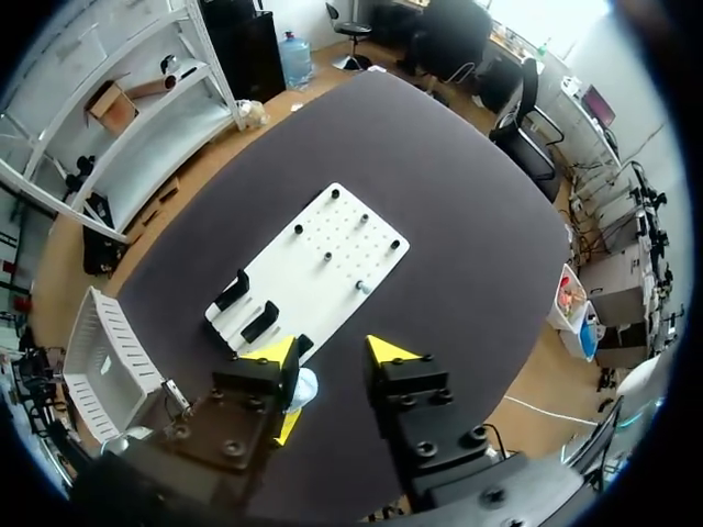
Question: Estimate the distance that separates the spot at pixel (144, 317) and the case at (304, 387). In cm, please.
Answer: Estimated: 37.2 cm.

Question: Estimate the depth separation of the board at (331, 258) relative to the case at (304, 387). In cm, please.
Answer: Around 17.8 cm deeper.

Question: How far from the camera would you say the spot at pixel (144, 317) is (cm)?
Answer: 31.1 cm.

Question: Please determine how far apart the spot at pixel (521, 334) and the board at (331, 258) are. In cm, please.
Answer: approx 37.9 cm

